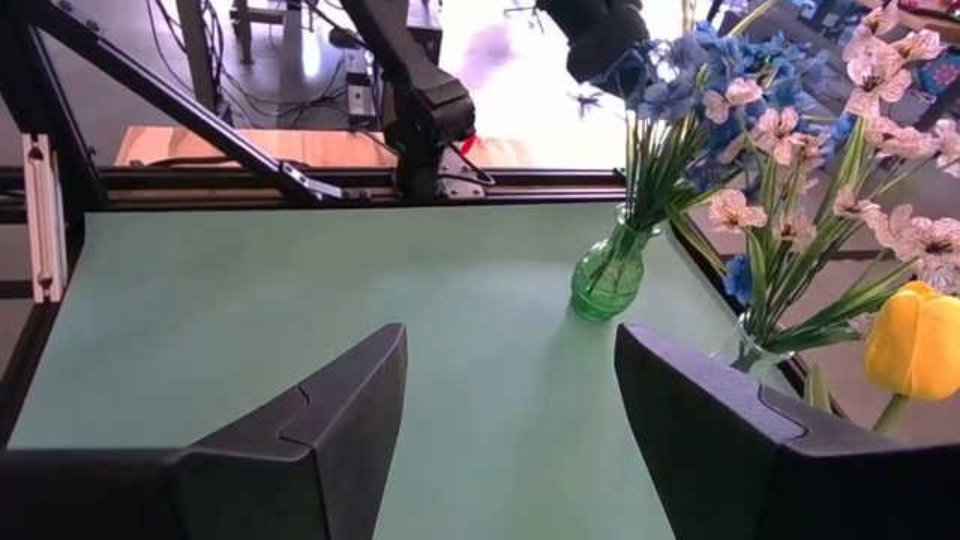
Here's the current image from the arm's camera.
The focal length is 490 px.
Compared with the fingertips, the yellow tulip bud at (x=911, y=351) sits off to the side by 15.9 cm right.
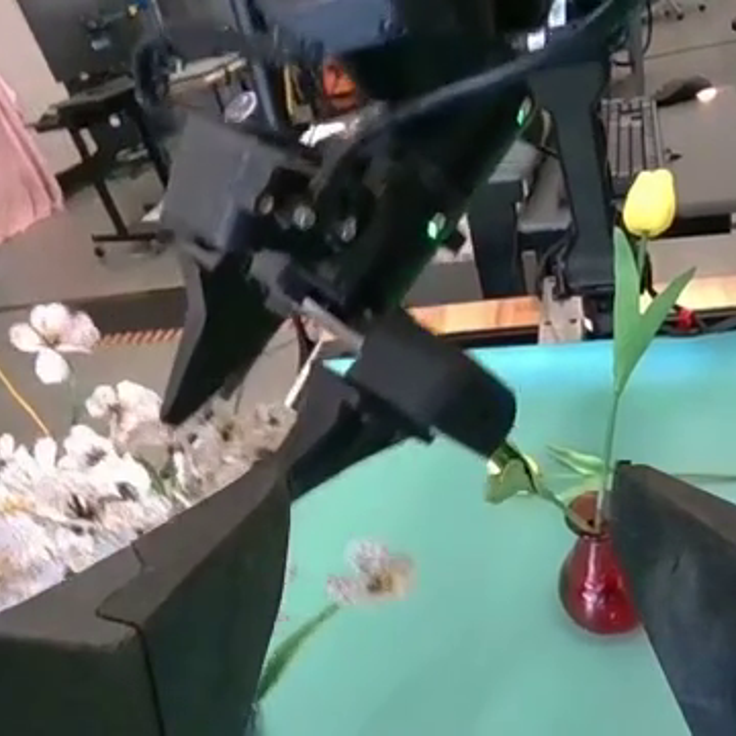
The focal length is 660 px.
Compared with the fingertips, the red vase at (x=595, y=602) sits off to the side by 13.2 cm right.
